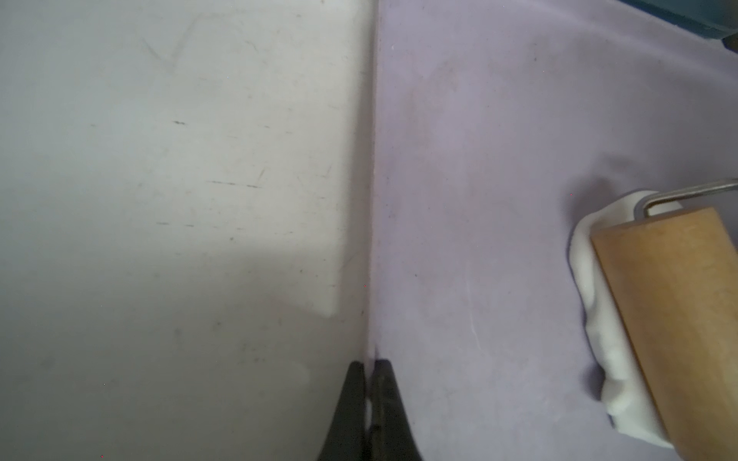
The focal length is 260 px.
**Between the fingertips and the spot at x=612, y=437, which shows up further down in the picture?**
the spot at x=612, y=437

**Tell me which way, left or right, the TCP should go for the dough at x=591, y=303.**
right

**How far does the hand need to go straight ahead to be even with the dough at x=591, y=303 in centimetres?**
2.8cm

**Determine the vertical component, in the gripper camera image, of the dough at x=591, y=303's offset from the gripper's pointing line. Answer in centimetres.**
up by 0.5cm

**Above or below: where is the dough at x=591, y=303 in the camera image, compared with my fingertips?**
above

